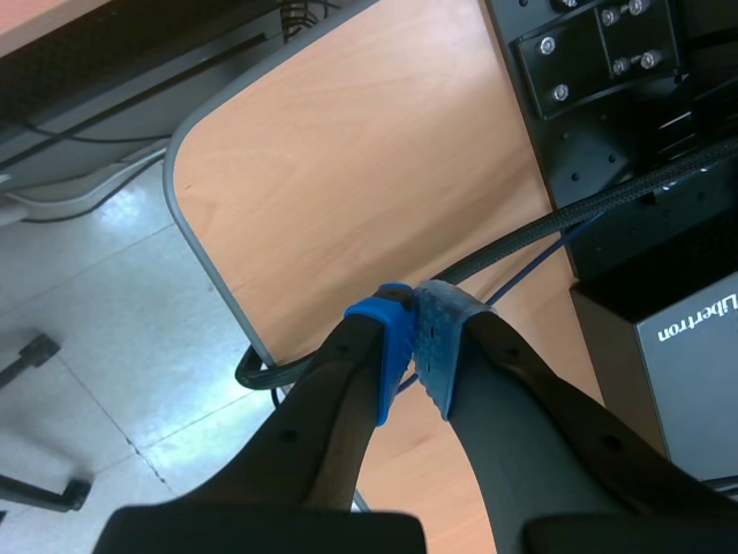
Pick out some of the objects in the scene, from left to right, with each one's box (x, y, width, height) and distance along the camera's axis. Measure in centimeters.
black chair base: [0, 334, 91, 178], 103.5 cm
black metal plate: [515, 0, 164, 119], 28.7 cm

